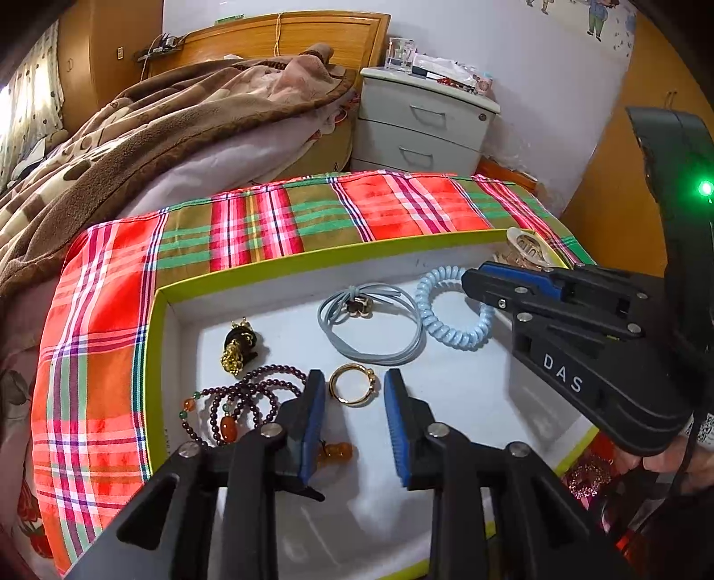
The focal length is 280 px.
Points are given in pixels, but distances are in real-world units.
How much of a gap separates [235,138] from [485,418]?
0.490m

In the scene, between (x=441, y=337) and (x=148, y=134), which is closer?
(x=441, y=337)

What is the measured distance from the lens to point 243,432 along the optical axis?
0.109 meters

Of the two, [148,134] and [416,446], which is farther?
[148,134]

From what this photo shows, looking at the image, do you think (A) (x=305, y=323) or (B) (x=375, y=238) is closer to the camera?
(A) (x=305, y=323)

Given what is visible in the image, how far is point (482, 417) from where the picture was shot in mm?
128

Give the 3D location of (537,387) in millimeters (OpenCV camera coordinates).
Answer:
(118, 52, 141)

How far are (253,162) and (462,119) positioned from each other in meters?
0.587

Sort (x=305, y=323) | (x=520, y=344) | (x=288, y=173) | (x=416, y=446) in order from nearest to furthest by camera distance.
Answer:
(x=416, y=446) < (x=520, y=344) < (x=305, y=323) < (x=288, y=173)

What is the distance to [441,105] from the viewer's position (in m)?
0.582

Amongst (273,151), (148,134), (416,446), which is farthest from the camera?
(273,151)

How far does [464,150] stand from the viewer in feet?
2.177

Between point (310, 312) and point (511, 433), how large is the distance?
0.134 m

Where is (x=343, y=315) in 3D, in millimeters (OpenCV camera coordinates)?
(-5, 5, 156)

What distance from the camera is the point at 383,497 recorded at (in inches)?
3.96

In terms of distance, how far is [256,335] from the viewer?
0.141 meters

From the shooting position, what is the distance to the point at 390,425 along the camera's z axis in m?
0.104

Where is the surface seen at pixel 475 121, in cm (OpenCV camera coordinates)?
(34.4, -52.2, 58.5)

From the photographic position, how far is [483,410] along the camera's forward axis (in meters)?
0.130

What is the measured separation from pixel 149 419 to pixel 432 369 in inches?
5.49

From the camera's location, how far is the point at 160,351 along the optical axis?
10.6 centimetres

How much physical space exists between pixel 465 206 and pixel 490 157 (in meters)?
0.933

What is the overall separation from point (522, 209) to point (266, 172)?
1.443ft
